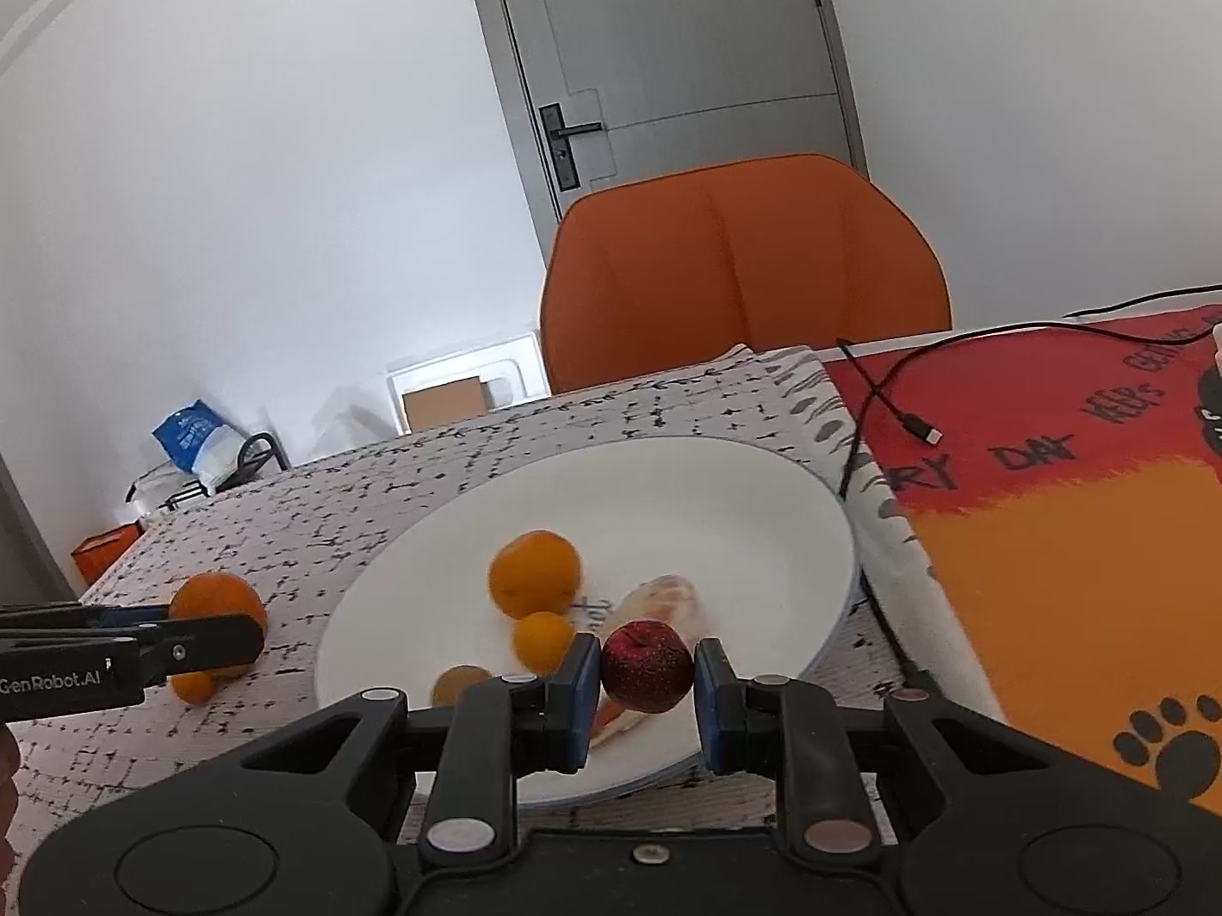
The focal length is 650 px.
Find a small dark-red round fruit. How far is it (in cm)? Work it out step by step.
Location: (644, 665)
Endpoints: (647, 621), (647, 713)
Size in pixels = 713 - 621 = 92 px
Actual size ~ 1.9 cm
Depth = focal length * actual size / size in pixels = 650 * 1.9 / 92 = 13.4 cm
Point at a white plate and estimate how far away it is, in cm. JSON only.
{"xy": [730, 516], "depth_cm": 26.9}
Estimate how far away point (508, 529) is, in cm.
30.1
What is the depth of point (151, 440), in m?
1.787
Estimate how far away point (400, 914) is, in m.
0.044
